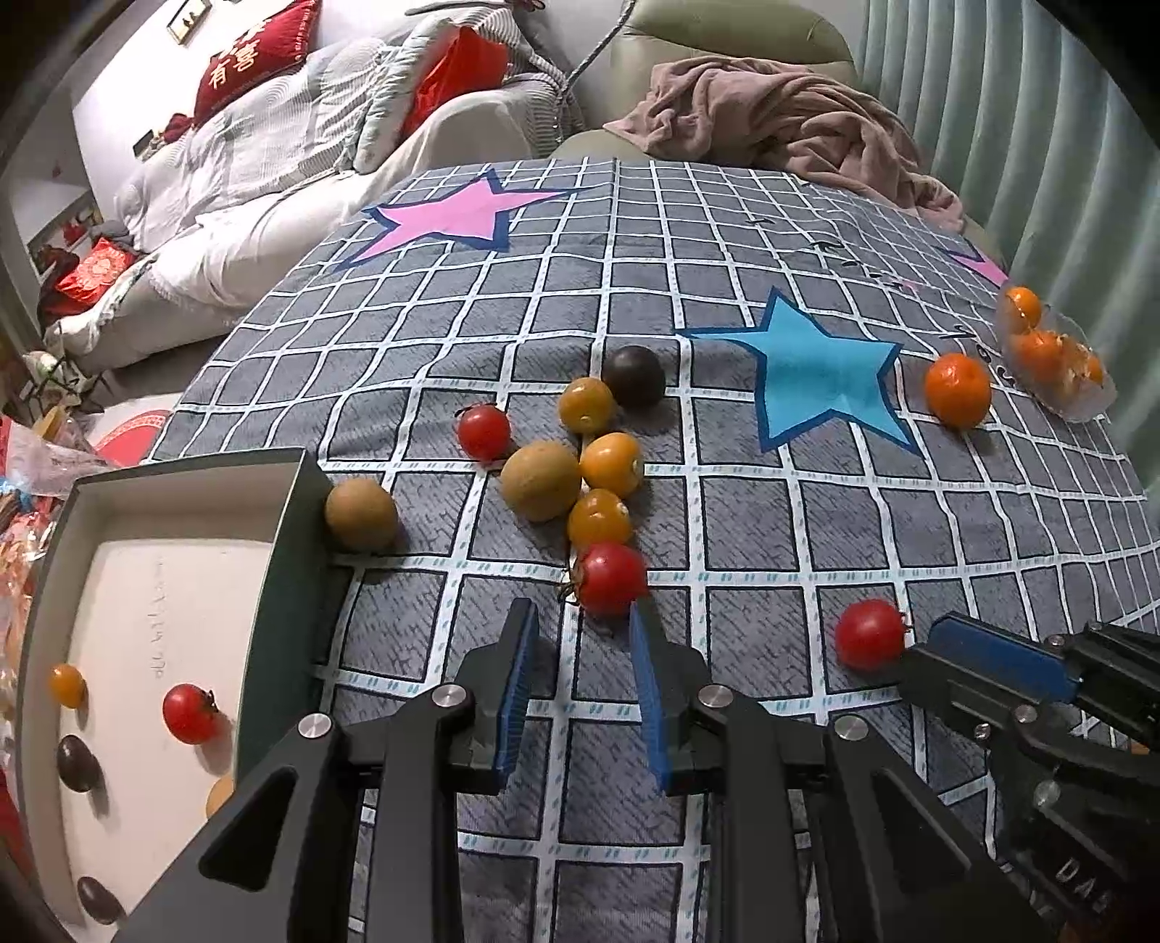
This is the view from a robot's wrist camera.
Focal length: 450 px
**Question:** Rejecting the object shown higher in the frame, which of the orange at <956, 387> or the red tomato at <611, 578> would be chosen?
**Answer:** the red tomato

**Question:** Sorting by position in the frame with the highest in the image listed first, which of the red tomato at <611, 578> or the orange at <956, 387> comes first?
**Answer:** the orange

